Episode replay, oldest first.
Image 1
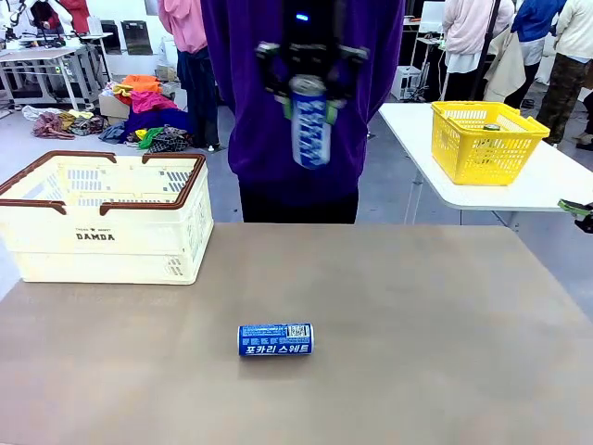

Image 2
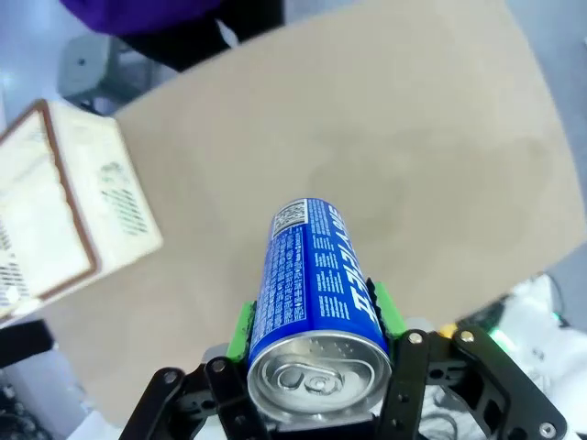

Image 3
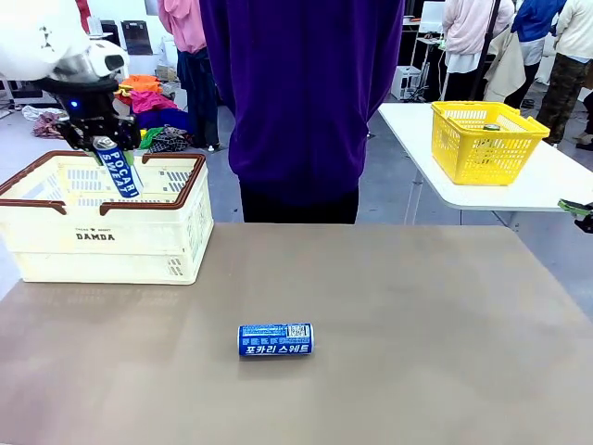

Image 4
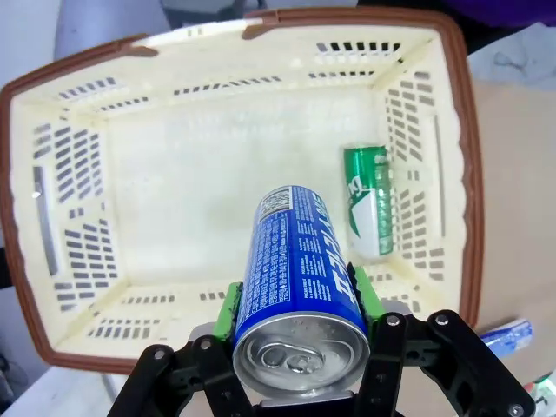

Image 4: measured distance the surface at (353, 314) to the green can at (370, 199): 26 cm.
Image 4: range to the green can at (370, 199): 35 cm.
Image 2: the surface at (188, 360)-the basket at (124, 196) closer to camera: The basket at (124, 196).
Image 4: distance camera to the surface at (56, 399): 109 cm.
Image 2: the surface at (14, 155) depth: 34 cm.
